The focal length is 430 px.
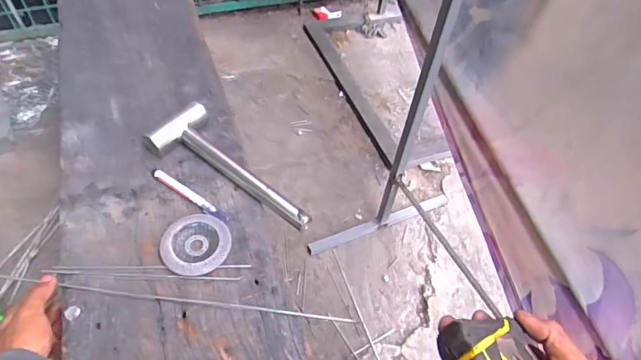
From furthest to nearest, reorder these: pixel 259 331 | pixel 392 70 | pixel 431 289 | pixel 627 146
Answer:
pixel 392 70, pixel 431 289, pixel 627 146, pixel 259 331

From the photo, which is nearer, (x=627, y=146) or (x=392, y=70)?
(x=627, y=146)

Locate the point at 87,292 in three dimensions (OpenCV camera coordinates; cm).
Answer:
(-26.5, 12.8, 49.2)

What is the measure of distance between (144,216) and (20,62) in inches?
42.43

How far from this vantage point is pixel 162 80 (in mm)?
728

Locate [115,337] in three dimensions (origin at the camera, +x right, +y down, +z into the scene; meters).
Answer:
(-0.224, 0.172, 0.471)

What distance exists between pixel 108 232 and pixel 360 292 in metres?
0.56

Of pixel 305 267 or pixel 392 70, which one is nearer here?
pixel 305 267

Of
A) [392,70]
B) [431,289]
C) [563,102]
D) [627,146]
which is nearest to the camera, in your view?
[627,146]

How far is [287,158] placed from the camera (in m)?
1.16

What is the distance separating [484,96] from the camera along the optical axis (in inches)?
38.31

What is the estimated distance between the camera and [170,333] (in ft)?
1.56

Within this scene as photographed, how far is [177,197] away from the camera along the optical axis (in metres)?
0.58

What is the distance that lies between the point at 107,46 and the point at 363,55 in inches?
34.15

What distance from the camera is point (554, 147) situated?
81.0cm

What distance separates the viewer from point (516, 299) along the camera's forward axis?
0.79 meters

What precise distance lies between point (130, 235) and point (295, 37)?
3.585 feet

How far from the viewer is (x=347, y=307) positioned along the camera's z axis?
36.47 inches

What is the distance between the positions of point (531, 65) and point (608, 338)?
0.52m

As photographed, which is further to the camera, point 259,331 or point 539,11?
point 539,11

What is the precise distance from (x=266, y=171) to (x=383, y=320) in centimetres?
46.8

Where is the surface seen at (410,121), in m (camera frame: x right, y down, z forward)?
(0.161, -0.104, 0.774)

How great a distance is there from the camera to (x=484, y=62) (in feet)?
3.26
